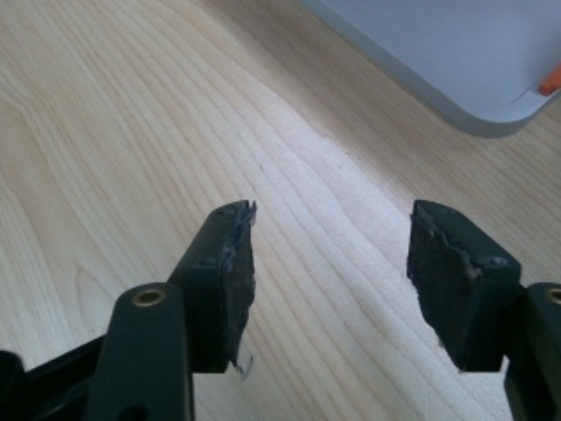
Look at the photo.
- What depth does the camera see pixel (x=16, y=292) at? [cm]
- 17.9 centimeters.
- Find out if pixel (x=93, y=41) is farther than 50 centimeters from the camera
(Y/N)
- N.
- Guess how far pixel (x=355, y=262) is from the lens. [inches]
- 6.2 inches.
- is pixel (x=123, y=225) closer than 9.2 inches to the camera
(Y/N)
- Y.
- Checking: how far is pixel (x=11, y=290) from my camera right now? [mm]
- 180 millimeters.
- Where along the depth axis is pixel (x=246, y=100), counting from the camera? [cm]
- 19.8 centimeters.
